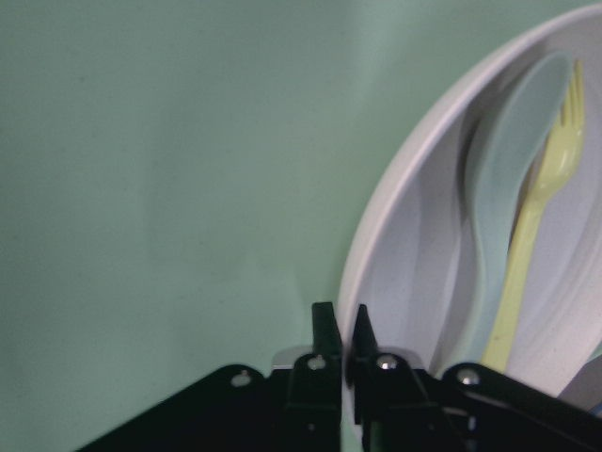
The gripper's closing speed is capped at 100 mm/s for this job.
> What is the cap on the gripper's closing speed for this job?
The closing speed is capped at 100 mm/s.
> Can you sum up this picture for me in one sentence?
A black gripper is at the rim of a pale bowl that holds a grey-green spoon and a yellow fork, on a plain green surface.
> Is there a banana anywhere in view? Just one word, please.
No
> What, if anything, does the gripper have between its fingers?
The rim of the pale bowl is between its fingers.
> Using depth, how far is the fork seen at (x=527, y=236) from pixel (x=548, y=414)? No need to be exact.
142 millimetres.
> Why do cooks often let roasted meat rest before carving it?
Resting helps the meat hold on to more of its juices when it is cut.
